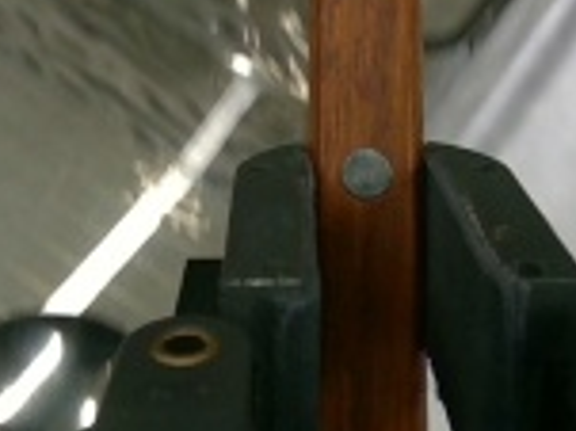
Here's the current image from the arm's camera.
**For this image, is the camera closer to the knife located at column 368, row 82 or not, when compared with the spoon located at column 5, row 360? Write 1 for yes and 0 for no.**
1

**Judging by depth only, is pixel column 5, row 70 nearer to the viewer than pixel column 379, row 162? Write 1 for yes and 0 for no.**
0

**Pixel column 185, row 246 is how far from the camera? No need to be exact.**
23 centimetres

